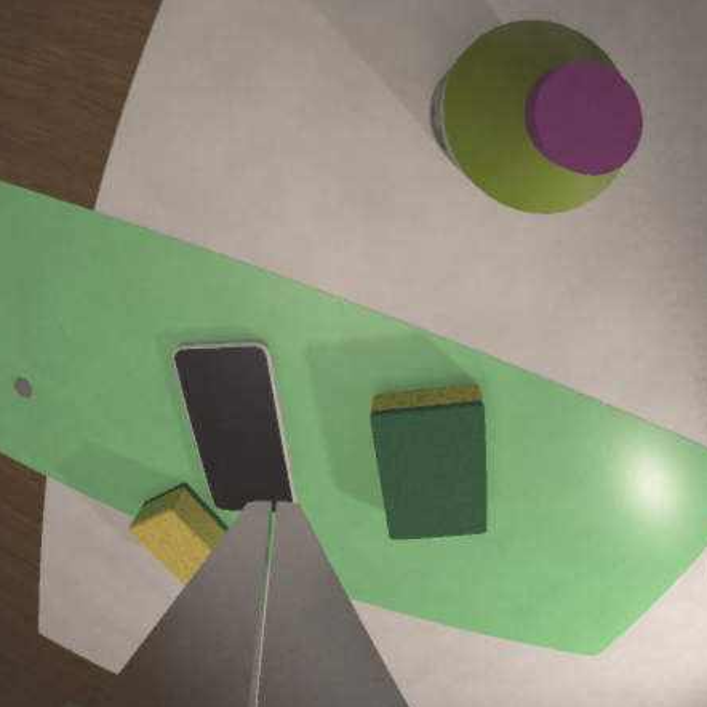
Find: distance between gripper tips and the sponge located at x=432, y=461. 26.4 cm.
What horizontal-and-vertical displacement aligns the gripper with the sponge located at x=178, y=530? Left 10.0 cm, then down 21.4 cm.
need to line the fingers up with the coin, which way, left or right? Left.
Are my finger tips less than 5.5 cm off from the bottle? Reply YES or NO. NO.
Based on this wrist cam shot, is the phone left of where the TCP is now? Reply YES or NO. YES.
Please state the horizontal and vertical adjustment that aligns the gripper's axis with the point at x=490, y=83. Right 6.0 cm, then up 7.9 cm.
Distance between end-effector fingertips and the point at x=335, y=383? 26.8 cm.
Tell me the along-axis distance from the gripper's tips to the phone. 25.5 cm.
